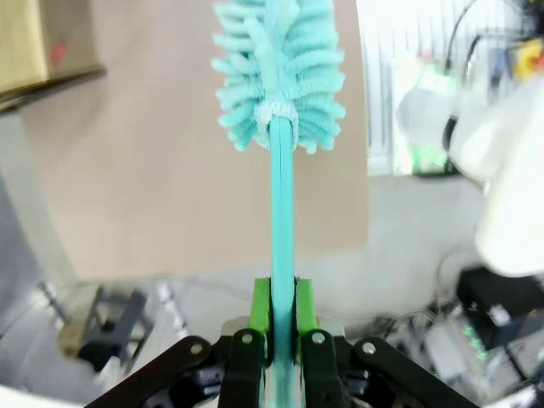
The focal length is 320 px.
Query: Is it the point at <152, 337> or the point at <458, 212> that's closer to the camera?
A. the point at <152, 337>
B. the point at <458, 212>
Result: B
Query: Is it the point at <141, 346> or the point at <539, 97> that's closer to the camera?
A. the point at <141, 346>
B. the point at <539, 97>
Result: B
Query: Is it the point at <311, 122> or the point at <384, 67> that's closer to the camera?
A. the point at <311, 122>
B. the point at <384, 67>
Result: A
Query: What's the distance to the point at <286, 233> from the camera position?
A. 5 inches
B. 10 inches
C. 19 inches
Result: A
